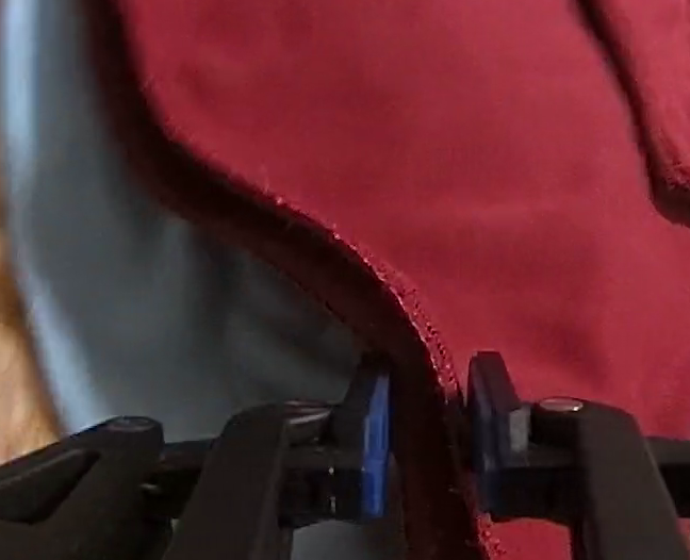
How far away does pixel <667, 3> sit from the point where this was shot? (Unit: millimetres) Close to 416 millimetres.
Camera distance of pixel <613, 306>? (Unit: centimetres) Approximately 23.5 centimetres.
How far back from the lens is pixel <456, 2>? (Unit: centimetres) Its depth is about 25.5 centimetres.
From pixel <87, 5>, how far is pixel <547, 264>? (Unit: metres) About 0.151 metres.
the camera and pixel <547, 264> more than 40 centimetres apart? No.
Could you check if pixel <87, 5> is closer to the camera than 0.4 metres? Yes.
